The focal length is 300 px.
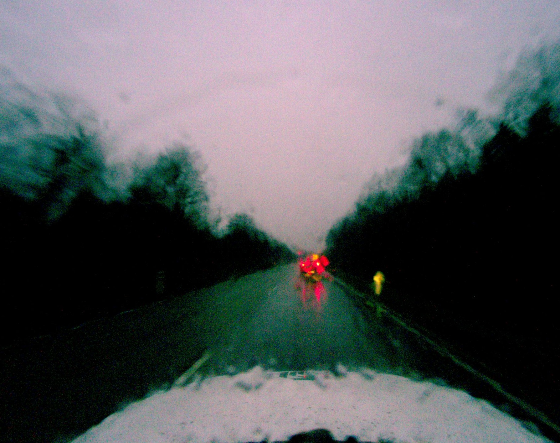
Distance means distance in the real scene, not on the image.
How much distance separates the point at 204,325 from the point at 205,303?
148 inches

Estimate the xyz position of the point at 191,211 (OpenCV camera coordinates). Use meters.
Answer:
(-8.96, -0.85, 32.04)

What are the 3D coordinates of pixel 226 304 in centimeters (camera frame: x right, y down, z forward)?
(-181, 281, 1027)

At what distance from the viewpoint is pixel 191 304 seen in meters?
10.3

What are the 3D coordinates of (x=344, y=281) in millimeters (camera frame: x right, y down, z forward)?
(4241, 3854, 19246)

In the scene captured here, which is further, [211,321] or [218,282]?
[218,282]

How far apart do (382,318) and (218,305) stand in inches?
267

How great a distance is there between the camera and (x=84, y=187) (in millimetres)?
16616

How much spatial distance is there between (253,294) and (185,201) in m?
25.7

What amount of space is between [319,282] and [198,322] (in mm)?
16022

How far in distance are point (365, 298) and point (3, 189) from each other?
13504mm

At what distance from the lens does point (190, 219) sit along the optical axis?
28.2 meters

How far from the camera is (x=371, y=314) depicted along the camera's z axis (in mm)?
12294

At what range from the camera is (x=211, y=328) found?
6584mm

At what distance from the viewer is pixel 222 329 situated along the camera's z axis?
6.62 metres

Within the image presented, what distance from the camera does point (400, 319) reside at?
7.15 m

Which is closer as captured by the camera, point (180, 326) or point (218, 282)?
point (180, 326)

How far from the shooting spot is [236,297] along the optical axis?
39.7 ft

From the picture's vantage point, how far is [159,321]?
769cm

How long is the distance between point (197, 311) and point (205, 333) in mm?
2763
